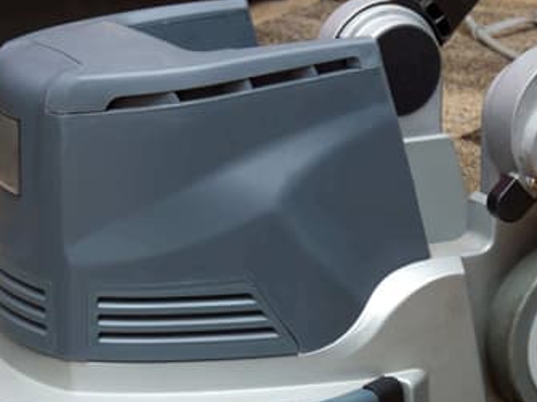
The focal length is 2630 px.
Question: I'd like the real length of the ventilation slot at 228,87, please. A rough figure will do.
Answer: It measures roughly 20 centimetres.

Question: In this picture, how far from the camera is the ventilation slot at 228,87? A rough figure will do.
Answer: Somewhere near 212 centimetres.

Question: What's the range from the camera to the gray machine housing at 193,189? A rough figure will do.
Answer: The depth is 211 centimetres.

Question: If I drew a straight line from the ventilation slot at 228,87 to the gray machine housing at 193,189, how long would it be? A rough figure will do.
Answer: Straight line: 9 centimetres.

